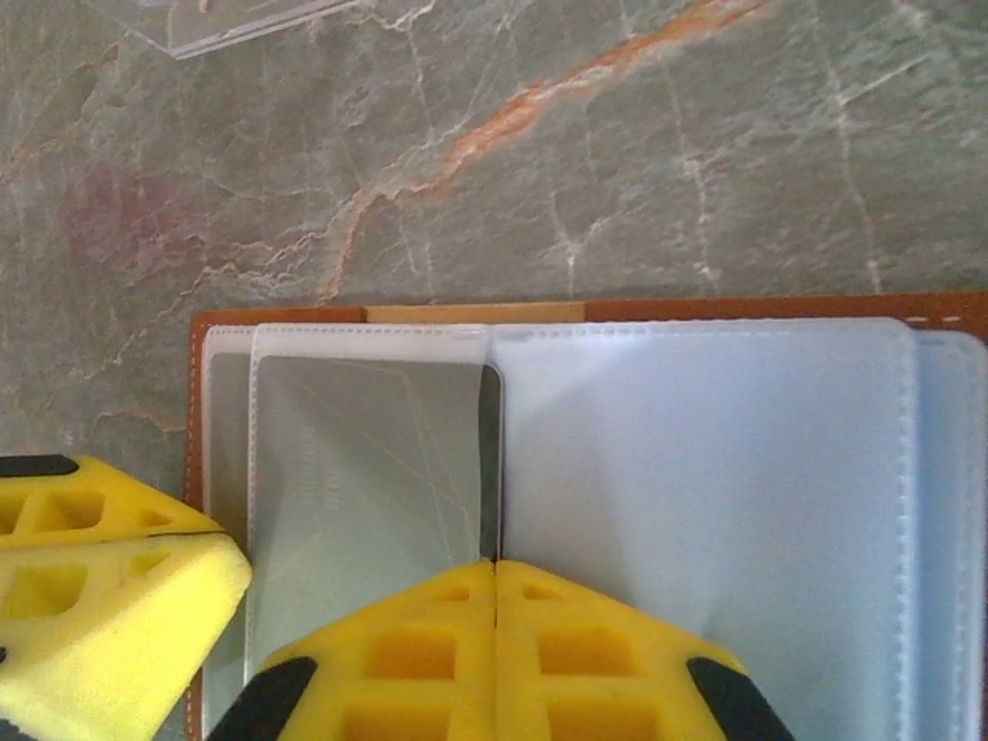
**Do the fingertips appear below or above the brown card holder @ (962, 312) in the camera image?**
below

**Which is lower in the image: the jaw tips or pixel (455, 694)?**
pixel (455, 694)

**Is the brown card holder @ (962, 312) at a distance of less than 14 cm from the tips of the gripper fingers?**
yes

